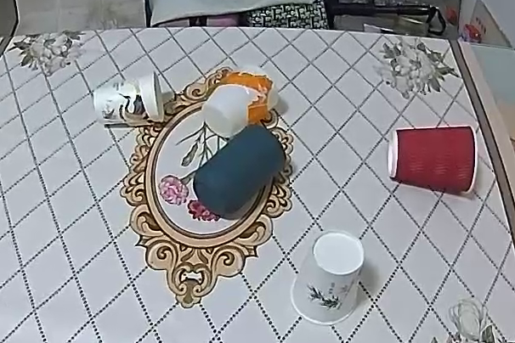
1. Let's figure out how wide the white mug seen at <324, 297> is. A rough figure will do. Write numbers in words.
six centimetres
